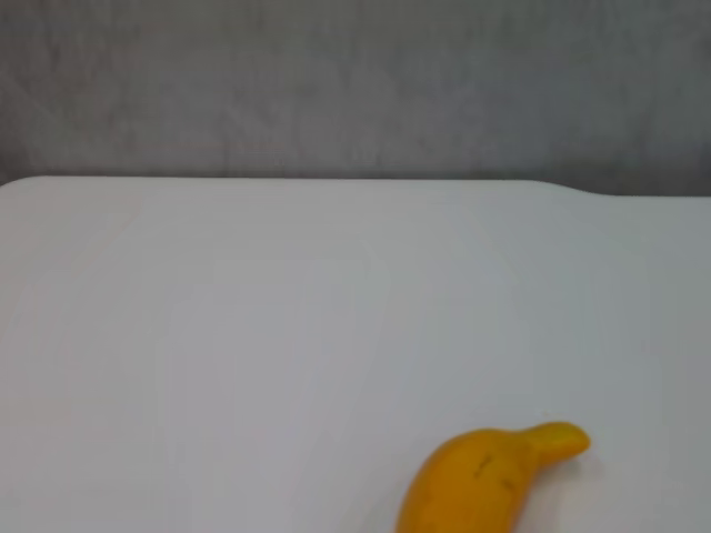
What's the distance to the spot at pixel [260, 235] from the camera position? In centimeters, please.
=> Approximately 42.7 cm
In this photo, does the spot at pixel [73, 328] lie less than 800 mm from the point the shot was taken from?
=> Yes
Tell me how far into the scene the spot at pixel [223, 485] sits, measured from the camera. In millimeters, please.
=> Approximately 266 mm
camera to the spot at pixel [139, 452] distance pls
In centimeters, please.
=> Approximately 28.1 cm
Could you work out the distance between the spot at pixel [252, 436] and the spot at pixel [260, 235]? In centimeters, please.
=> Approximately 16.8 cm
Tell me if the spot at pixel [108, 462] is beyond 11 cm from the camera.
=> Yes
